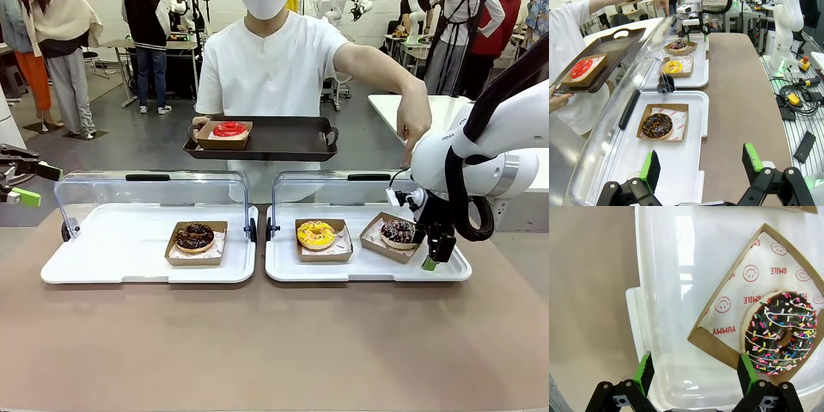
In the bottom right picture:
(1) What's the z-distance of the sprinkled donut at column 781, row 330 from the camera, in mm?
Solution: 129
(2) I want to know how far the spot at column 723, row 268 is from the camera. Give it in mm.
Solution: 152
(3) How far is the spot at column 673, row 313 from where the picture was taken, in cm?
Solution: 16.7
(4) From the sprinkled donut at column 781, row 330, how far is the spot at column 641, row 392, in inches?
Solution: 5.1
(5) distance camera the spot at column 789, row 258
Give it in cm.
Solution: 14.2
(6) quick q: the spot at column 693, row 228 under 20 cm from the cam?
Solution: yes
